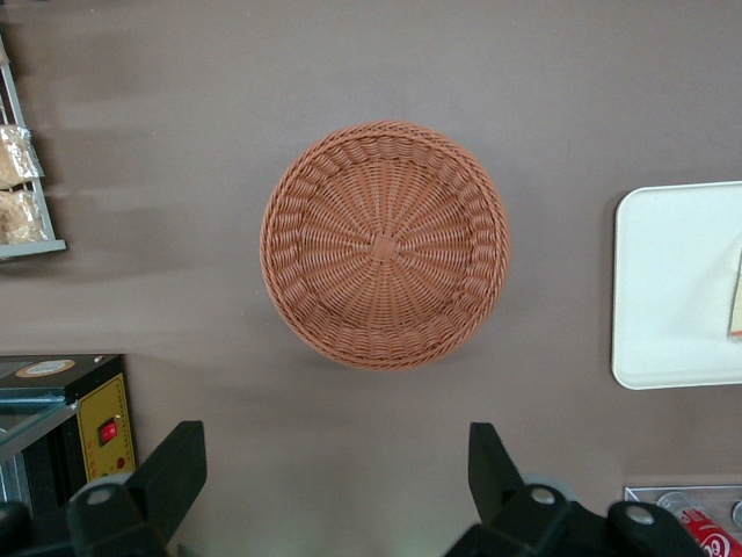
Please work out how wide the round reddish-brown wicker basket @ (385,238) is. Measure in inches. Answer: approximately 11.4 inches
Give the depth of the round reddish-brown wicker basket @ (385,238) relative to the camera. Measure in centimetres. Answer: approximately 56.7 centimetres
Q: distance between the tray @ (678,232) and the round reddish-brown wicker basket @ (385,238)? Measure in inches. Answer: approximately 14.7 inches
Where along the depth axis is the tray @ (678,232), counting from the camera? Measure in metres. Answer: approximately 0.568 metres
